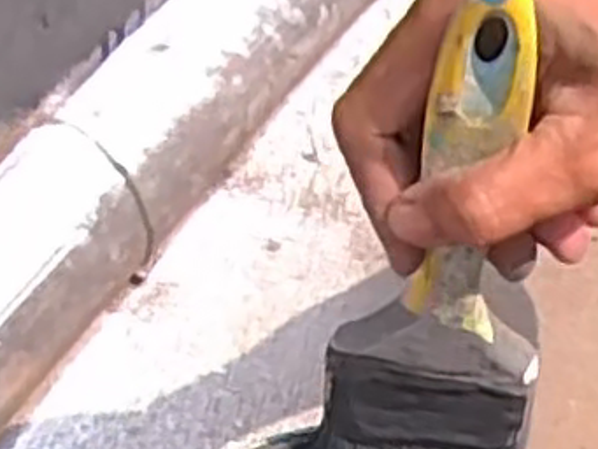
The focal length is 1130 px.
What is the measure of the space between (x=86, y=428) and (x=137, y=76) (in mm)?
192

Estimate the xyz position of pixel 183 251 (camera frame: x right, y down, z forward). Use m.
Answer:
(-0.066, 0.016, 0.647)

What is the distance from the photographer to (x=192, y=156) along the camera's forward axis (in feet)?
2.069

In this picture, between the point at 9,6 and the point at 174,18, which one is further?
the point at 174,18

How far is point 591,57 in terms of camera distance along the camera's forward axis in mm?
263

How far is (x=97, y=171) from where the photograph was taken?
1.923 feet

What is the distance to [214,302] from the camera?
631mm

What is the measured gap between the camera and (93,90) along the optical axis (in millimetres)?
621

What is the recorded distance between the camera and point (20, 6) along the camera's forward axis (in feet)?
1.869

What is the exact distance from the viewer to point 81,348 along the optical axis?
599 mm

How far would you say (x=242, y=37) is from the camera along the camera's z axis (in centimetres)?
66.8

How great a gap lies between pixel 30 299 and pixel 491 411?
0.916 ft

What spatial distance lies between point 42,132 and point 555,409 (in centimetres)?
31.3

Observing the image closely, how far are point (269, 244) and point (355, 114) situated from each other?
385mm

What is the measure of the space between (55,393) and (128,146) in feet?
0.443

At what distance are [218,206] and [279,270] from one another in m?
0.054

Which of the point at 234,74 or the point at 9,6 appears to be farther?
the point at 234,74

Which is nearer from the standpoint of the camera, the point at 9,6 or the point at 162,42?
the point at 9,6

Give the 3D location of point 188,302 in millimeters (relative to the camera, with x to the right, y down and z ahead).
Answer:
(-61, 44, 626)

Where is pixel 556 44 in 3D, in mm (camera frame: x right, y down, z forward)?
(59, -41, 262)

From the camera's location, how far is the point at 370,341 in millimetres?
328
